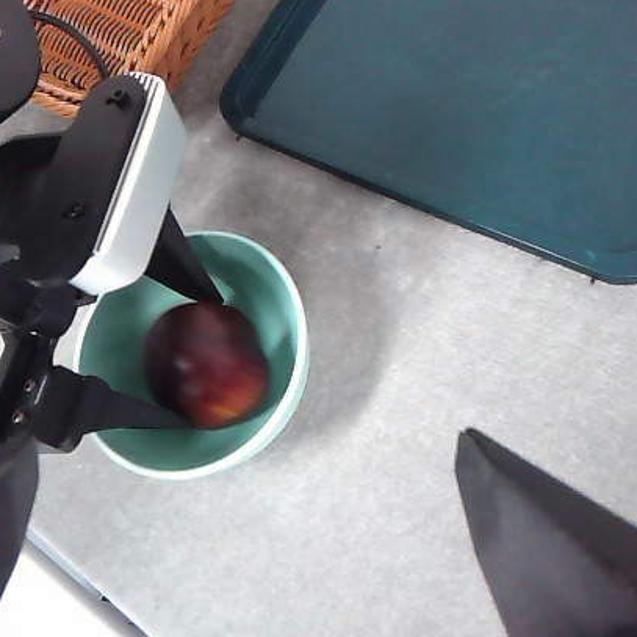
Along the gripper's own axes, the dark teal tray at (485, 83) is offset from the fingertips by 12.9 centimeters to the right, 3.5 centimeters up and 29.3 centimeters forward.
